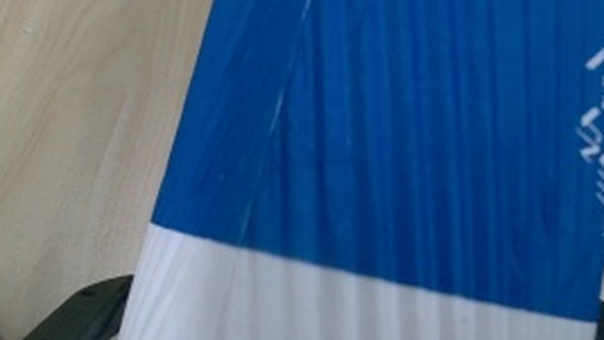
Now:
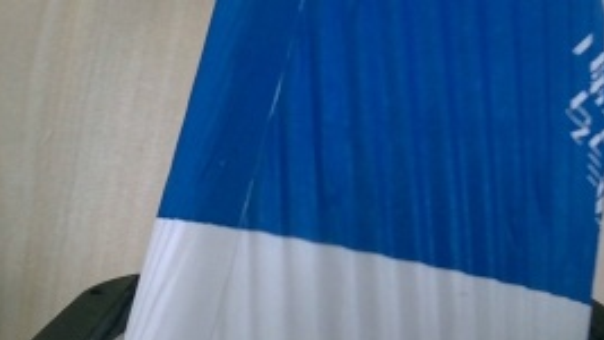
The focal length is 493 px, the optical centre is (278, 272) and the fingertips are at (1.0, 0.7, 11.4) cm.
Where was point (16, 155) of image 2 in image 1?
[76, 248]
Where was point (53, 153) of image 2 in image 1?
[108, 247]
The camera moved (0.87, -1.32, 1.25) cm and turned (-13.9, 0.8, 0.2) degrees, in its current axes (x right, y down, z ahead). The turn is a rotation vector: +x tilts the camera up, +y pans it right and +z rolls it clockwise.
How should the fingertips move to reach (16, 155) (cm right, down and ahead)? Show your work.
In image 1: (76, 248)
Lens distortion: small
With the camera's turn undone = (76, 248) rotated by (13.9, -0.8, -0.2) degrees = (59, 124)
Parallax in x = 59 − 16 = 43 px
Pixels from centre = 59 − 278 = -219 px
Depth = (focal length × move right − pixels from centre × move ahead) ÷ parallax = (493 × 0.87 − (-219) × 1.25) ÷ 43 = (428.91 − (-273.75)) ÷ 43 = 702.66 ÷ 43 = 16.3 cm
Right of the camera = (x − centre x) × depth ÷ focal length = (16 − 278) × 16.3 ÷ 493 = -8.7 cm
Down from the camera = (y − centre y) × depth ÷ focal length = (155 − 272) × 16.3 ÷ 493 = -3.9 cm
From the fingertips = (right, down, depth) − fingertips = (-8.7, -3.9, 16.3) − (1.0, 0.7, 11.4) = (-9.7, -4.6, 4.9) cm
Is that point where the fingertips would close? no
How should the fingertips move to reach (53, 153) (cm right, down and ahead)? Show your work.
In image 1: (108, 247)
Lens distortion: small
With the camera's turn undone = (108, 247) rotated by (13.9, -0.8, -0.2) degrees = (92, 123)
Parallax in x = 92 − 53 = 39 px
Pixels from centre = 92 − 278 = -186 px
Depth = (focal length × move right − pixels from centre × move ahead) ÷ parallax = (493 × 0.87 − (-186) × 1.25) ÷ 39 = (428.91 − (-232.5)) ÷ 39 = 661.41 ÷ 39 = 17.0 cm
Right of the camera = (x − centre x) × depth ÷ focal length = (53 − 278) × 17.0 ÷ 493 = -7.8 cm
Down from the camera = (y − centre y) × depth ÷ focal length = (153 − 272) × 17.0 ÷ 493 = -4.1 cm
From the fingertips = (right, down, depth) − fingertips = (-7.8, -4.1, 17.0) − (1.0, 0.7, 11.4) = (-8.8, -4.8, 5.6) cm
Is that point where the fingertips would close? no
